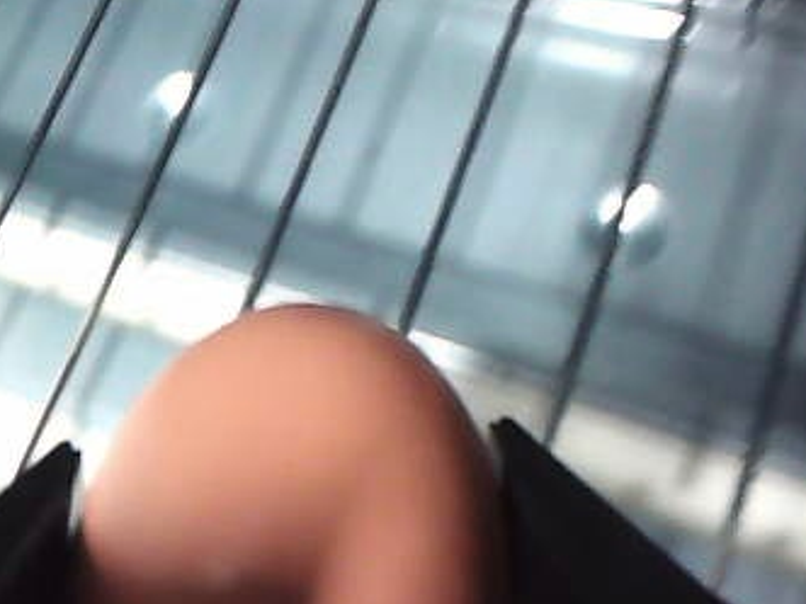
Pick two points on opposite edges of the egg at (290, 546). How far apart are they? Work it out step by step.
True size ≈ 3.6 cm
Endpoints: (81, 546), (498, 546)
Size in pixels = 498 - 81 = 417 px
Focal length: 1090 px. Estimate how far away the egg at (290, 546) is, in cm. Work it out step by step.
Depth = focal length * true size / size in pixels = 1090 * 3.6 / 417 = 9.4 cm
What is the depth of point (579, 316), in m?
0.198
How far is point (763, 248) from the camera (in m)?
0.195
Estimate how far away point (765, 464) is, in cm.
17.9
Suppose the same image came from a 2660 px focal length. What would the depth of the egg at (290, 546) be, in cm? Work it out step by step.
Depth = focal length * true size / size in pixels = 2660 * 3.6 / 417 = 23.0 cm
